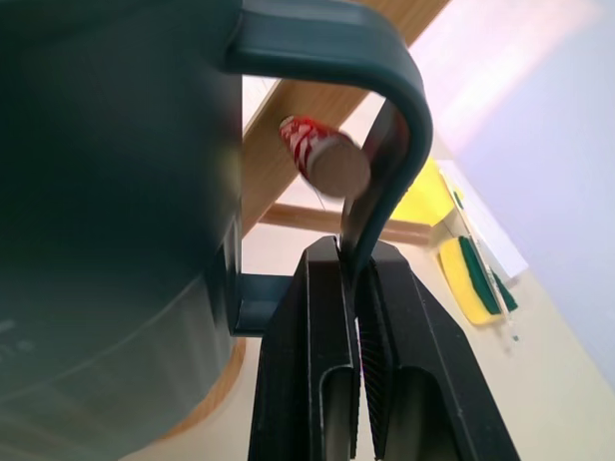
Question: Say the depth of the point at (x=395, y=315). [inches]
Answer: Close to 2.6 in.

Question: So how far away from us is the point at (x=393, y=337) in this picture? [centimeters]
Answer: Approximately 6.3 cm.

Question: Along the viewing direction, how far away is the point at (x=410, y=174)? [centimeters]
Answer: Maybe 6.2 cm.

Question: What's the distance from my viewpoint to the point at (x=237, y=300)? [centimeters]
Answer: It's roughly 9.8 cm from the lens.

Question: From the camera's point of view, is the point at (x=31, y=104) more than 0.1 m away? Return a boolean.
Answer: false

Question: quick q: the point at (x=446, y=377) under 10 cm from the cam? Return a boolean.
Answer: true

